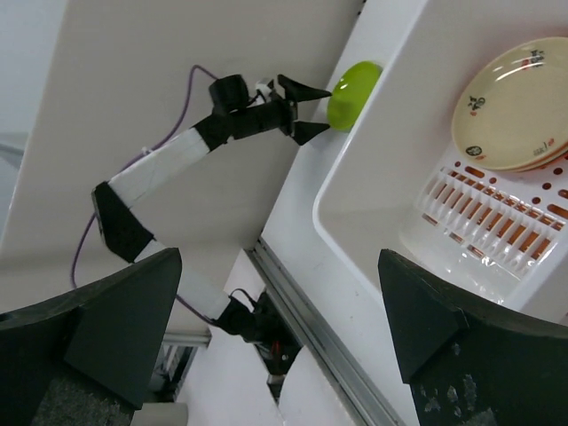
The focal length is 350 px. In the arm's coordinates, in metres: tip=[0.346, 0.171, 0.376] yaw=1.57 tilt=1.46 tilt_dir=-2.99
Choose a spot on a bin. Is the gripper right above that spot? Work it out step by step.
Bin: pixel (382, 177)
Where the gripper would land: right of the picture
Error right in the picture ≈ -0.122 m
Error up in the picture ≈ 0.211 m
Picture right, in the arm's axes = (cos(yaw), sin(yaw)) = (cos(1.57), sin(1.57)) = (0.001, 1.000)
Picture up, in the arm's axes = (-sin(yaw), cos(yaw)) = (-1.000, 0.001)
Move = error right × picture right + error up × picture up = -0.122 × (0.001, 1.000) + 0.211 × (-1.000, 0.001) = (-0.211, -0.122) m
Goal = tip + move = (0.346, 0.171) + (-0.211, -0.122) = (0.135, 0.049) m
Distance to move = √((-0.211)² + (-0.122)²) = 0.244 m
Lined up (within 0.02 m)? 0.244 ≥ 0.02, so no
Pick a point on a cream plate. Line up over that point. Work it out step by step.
Cream plate: pixel (510, 106)
Where the gripper would land: right of the picture
Error right in the picture ≈ 0.032 m (measured in the arm's xy plane; from this camera angle, the point appears left of the landing spot)
Error up in the picture ≈ 0.245 m
Picture right, in the arm's axes = (cos(yaw), sin(yaw)) = (cos(1.57), sin(1.57)) = (0.001, 1.000)
Picture up, in the arm's axes = (-sin(yaw), cos(yaw)) = (-1.000, 0.001)
Move = error right × picture right + error up × picture up = 0.032 × (0.001, 1.000) + 0.245 × (-1.000, 0.001) = (-0.245, 0.032) m
Goal = tip + move = (0.346, 0.171) + (-0.245, 0.032) = (0.101, 0.203) m
Distance to move = √((-0.245)² + 0.032²) = 0.247 m
Lined up already (within 0.02 m)? 0.247 ≥ 0.02, so no
